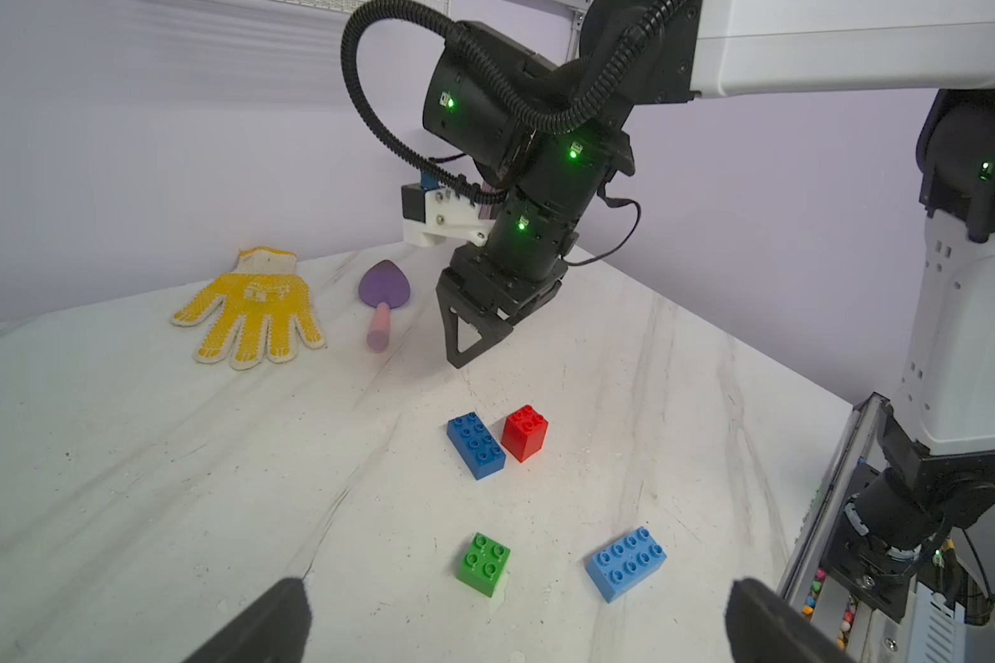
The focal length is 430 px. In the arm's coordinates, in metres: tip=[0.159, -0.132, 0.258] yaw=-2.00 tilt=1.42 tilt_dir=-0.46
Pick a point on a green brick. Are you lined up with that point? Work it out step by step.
Green brick: at (485, 560)
Spot straight below the gripper: below the image
Offset right in the image: about 0.011 m
Offset up in the image: about 0.140 m
Image right, in the arm's axes = (cos(yaw), sin(yaw)) = (cos(-2.00), sin(-2.00)) = (-0.416, -0.909)
Image up, in the arm's axes = (-sin(yaw), cos(yaw)) = (0.909, -0.416)
Move = offset right * image right + offset up * image up = 0.011 * (-0.416, -0.909) + 0.140 * (0.909, -0.416) = (0.123, -0.068) m
Target = tip + move = (0.159, -0.132) + (0.123, -0.068) = (0.282, -0.200) m
Distance to move = sqrt(0.123^2 + (-0.068)^2) = 0.141 m
Lined up (within 0.02 m)? 0.141 >= 0.02, so no
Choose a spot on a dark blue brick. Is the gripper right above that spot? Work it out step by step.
Dark blue brick: at (480, 452)
Spot straight below the gripper: below the image
Offset right in the image: about -0.001 m
Offset up in the image: about 0.243 m
Image right, in the arm's axes = (cos(yaw), sin(yaw)) = (cos(-2.00), sin(-2.00)) = (-0.416, -0.909)
Image up, in the arm's axes = (-sin(yaw), cos(yaw)) = (0.909, -0.416)
Move = offset right * image right + offset up * image up = -0.001 * (-0.416, -0.909) + 0.243 * (0.909, -0.416) = (0.221, -0.100) m
Target = tip + move = (0.159, -0.132) + (0.221, -0.100) = (0.380, -0.232) m
Distance to move = sqrt(0.221^2 + (-0.100)^2) = 0.243 m
Lined up (within 0.02 m)? 0.243 >= 0.02, so no
